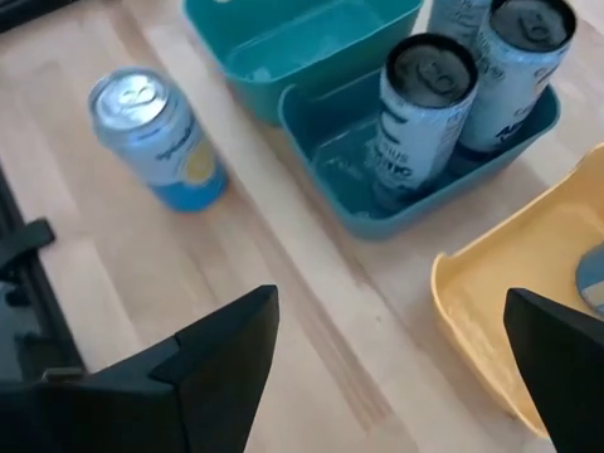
Prompt: Pulling the silver-topped can seen at (449, 24) toward the side edge of the photo it's farthest from: left or right?
Response: left

Prompt: Should a centred tool travel towards or away from the left side of the frame to grab the yellow tray seen at (525, 256)?
Response: away from

